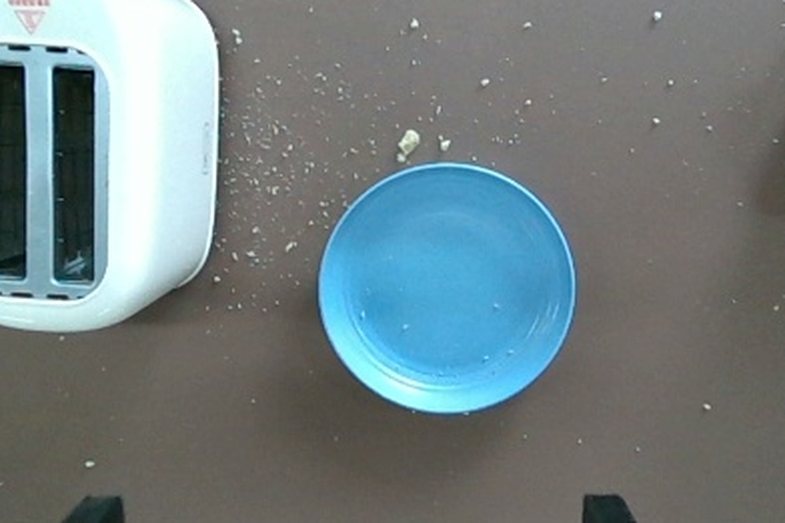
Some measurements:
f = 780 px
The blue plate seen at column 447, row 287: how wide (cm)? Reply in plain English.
The blue plate seen at column 447, row 287 is approximately 19.8 centimeters in width.
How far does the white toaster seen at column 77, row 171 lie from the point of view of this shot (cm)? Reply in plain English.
From the lens, the white toaster seen at column 77, row 171 is about 47.1 centimeters away.
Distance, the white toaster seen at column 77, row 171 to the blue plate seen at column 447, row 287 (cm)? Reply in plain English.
The blue plate seen at column 447, row 287 lies at a distance from the white toaster seen at column 77, row 171 of about 28.9 centimeters.
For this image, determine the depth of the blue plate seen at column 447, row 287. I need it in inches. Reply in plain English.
The z-distance from the camera to the blue plate seen at column 447, row 287 is 24.4 inches.
